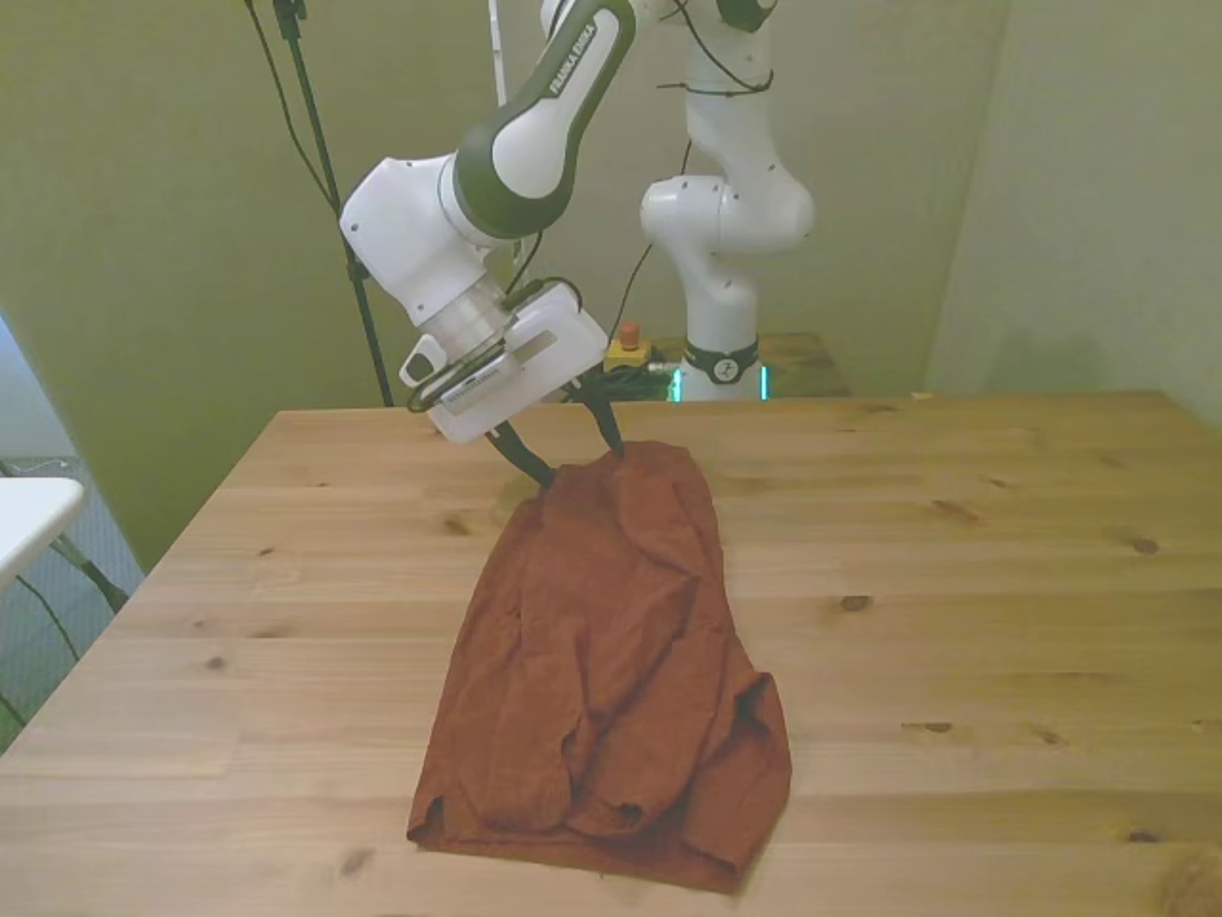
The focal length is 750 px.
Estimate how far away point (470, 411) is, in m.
0.76
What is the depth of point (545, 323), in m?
0.69
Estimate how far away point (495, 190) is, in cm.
60.5
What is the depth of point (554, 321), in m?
0.69
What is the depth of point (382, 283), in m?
0.68
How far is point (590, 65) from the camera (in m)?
0.65
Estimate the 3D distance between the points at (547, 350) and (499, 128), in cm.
19.6
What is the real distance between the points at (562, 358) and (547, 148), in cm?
18.5
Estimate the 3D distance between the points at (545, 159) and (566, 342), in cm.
16.2
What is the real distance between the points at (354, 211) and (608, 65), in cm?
25.5
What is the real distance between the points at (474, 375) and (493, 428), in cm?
6.3
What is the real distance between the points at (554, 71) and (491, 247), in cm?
16.1
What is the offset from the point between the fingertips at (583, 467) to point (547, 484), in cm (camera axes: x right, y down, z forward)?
-3.9, 1.8, 0.7
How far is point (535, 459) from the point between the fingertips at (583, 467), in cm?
5.2
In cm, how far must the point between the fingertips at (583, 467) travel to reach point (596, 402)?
8.0
